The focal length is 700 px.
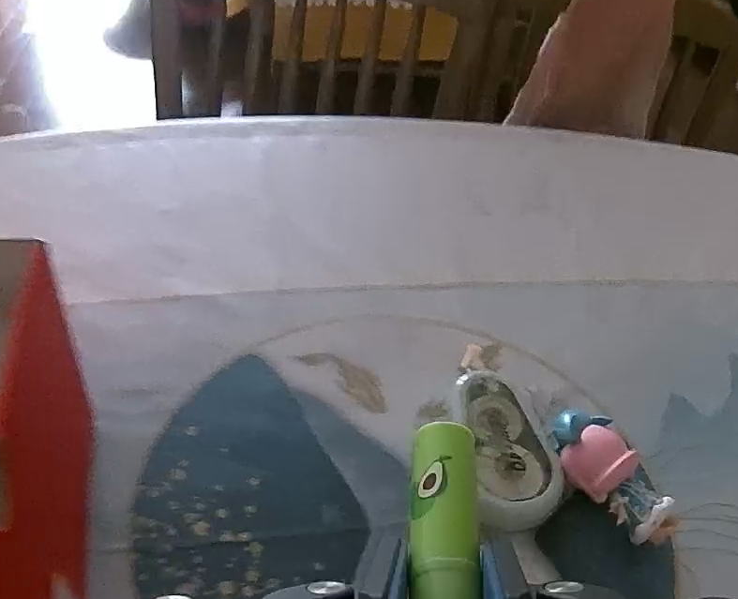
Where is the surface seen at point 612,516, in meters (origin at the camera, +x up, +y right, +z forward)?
(-0.103, 0.116, 0.310)

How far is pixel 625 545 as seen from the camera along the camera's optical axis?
0.300 meters

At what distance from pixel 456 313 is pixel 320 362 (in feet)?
0.288

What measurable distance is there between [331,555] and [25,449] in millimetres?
138

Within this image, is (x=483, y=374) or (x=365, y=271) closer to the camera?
(x=483, y=374)

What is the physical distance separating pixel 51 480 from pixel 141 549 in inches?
2.46

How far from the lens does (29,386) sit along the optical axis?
0.217 metres

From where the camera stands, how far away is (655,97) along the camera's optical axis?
1.089 m

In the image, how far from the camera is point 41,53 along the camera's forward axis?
2.278 metres

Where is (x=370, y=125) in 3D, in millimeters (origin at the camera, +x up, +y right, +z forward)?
(136, 0, 536)

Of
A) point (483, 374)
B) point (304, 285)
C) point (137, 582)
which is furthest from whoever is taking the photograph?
point (304, 285)

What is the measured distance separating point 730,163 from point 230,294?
1.589 feet

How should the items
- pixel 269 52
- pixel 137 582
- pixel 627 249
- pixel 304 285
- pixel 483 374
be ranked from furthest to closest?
pixel 269 52
pixel 627 249
pixel 304 285
pixel 483 374
pixel 137 582

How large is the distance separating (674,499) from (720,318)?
16.2 cm

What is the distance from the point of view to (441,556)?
0.143 meters

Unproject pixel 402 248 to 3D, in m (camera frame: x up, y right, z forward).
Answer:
(0.031, 0.021, 0.434)

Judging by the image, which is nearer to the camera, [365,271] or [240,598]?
[240,598]

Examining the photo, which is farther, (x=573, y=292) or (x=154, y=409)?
(x=573, y=292)

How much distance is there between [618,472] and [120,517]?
22.4 cm

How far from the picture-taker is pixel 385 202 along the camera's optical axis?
0.466m

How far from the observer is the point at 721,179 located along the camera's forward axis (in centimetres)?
57.0

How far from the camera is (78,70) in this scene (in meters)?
2.196

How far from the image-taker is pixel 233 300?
38.5cm
